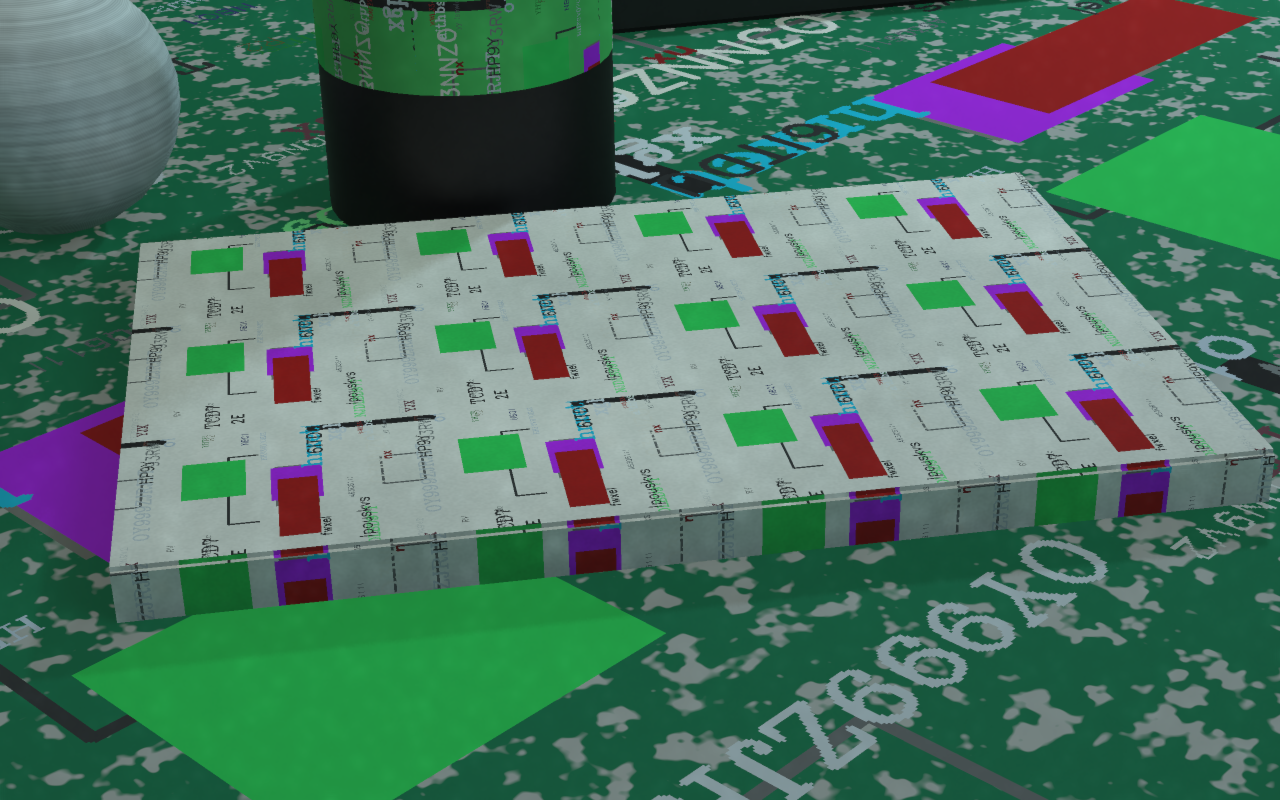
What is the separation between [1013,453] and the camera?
40.8 centimetres

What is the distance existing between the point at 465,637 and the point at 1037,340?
15.0 cm

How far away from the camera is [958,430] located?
1.368 ft

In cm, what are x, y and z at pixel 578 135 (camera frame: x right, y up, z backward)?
(-1.5, 6.7, -53.2)

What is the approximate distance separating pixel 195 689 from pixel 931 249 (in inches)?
8.46

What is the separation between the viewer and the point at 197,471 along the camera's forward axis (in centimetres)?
40.8

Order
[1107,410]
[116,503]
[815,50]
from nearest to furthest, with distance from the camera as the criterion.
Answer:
[116,503] → [1107,410] → [815,50]

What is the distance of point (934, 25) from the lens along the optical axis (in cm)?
68.7

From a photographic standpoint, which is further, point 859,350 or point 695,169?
point 695,169

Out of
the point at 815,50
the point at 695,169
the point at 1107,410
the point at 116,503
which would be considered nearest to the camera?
the point at 116,503

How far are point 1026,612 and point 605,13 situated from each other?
0.218 metres

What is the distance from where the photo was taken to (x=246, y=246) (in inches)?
19.89

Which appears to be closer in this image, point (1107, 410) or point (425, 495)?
point (425, 495)

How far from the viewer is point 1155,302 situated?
0.495 metres

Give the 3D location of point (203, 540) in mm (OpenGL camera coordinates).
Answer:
(-79, -26, -385)

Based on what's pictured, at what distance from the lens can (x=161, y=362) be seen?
1.477 ft

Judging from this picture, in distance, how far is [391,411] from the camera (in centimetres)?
42.8

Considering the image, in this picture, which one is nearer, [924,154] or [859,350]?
[859,350]

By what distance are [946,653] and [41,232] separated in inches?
10.78

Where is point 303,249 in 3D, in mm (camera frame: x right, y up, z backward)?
(-80, 36, -503)

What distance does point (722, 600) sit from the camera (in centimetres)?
38.4

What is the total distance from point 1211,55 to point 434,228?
275 millimetres

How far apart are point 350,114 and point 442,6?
42mm
